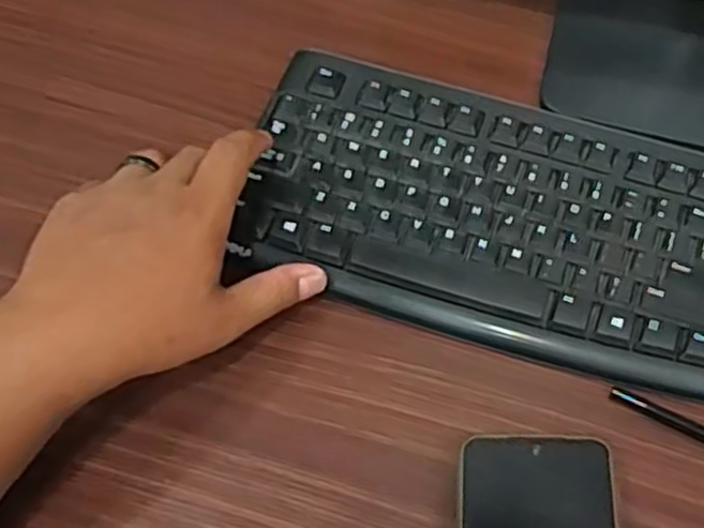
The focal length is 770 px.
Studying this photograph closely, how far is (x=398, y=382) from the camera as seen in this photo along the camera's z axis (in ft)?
1.330

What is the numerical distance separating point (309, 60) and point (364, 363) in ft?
0.652

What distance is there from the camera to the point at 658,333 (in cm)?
38.9

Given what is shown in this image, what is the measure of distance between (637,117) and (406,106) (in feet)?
0.464

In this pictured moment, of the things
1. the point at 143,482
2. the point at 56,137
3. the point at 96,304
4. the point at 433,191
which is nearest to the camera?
the point at 96,304

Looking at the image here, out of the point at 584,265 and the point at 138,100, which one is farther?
the point at 138,100

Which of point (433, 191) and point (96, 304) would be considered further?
point (433, 191)

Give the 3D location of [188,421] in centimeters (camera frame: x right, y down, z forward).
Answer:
(-8.2, 8.2, 41.1)

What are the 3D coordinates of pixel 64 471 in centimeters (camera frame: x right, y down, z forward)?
(-13.9, 10.5, 40.3)

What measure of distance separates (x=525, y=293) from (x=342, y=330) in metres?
0.101

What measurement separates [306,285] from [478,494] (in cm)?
14.2

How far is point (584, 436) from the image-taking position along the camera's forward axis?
37.1 centimetres

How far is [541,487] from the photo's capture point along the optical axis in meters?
0.361

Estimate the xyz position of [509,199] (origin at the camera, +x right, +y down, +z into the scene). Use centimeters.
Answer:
(9.1, -3.6, 43.6)

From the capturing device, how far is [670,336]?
387 mm

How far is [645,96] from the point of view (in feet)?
1.542

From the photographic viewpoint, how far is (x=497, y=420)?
0.387m

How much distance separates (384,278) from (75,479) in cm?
18.5

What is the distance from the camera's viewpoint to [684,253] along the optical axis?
408 mm

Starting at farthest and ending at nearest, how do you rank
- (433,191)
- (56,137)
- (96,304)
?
1. (56,137)
2. (433,191)
3. (96,304)

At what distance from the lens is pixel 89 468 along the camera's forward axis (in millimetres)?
403

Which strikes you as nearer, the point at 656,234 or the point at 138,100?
the point at 656,234

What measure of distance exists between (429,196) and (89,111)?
0.224 m
